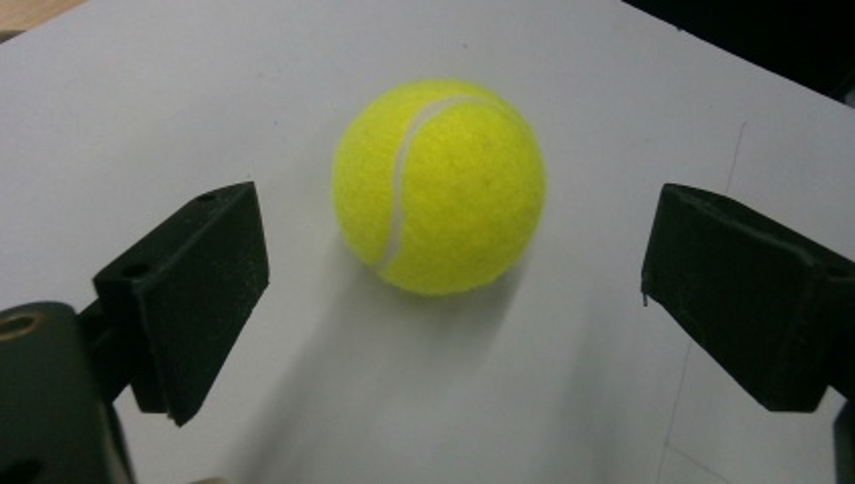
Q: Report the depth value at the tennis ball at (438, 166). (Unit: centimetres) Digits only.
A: 10.9
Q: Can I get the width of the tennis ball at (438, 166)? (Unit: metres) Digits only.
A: 0.060
